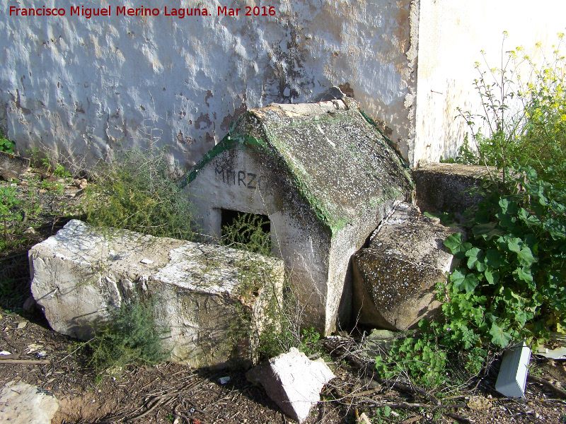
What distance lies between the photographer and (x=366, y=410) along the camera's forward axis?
249 centimetres

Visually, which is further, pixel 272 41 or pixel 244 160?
pixel 272 41

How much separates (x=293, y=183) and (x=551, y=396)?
1.93 meters

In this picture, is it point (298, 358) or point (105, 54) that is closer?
point (298, 358)

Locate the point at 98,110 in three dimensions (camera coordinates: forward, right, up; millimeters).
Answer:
(5301, -2128, 1172)

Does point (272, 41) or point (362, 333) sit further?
point (272, 41)

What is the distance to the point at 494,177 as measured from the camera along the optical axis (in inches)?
132

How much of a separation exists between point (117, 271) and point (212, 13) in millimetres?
2851

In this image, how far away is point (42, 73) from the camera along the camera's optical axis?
549cm

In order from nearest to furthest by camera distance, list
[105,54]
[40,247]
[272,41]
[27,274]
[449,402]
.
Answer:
[449,402], [40,247], [27,274], [272,41], [105,54]

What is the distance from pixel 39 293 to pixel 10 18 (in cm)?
406

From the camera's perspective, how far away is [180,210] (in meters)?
3.41

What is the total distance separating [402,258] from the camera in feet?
9.45

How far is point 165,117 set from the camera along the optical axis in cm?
496

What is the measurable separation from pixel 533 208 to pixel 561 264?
1.26ft

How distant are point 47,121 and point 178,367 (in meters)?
4.19

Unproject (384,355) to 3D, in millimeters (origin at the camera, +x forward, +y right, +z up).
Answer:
(2785, 616, -873)

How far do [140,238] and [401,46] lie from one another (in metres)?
2.52

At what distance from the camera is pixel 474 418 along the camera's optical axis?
2.43 meters

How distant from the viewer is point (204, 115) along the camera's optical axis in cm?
476

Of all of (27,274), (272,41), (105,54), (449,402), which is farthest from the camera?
(105,54)

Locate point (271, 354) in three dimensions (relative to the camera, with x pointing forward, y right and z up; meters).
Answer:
(2.71, -0.07, -0.84)

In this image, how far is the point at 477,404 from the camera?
250 centimetres
